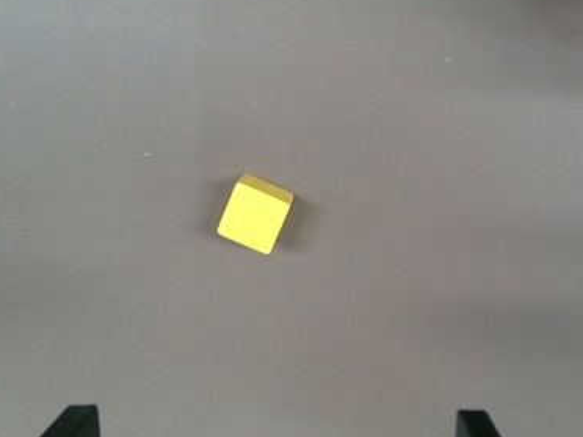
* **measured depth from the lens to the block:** 0.52 m
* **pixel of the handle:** Not found
